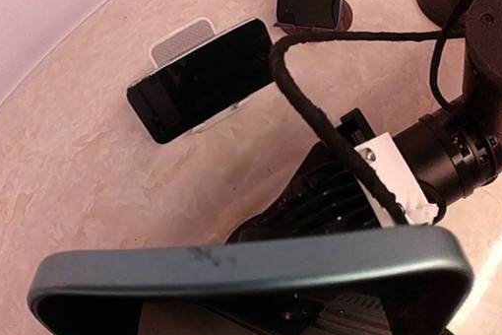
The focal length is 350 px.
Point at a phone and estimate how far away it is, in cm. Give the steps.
Location: (216, 76)
Edge pixels: (141, 120), (270, 43)
Size in the image = sqrt((270 - 141)^2 + (120 - 43)^2) = 150 px
Physical size ≈ 14.3 cm
Distance = focal length * physical size / size in the image = 350 * 14.3 / 150 = 33.4 cm
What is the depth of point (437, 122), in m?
0.183
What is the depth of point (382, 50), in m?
0.369
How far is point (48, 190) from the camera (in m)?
0.359
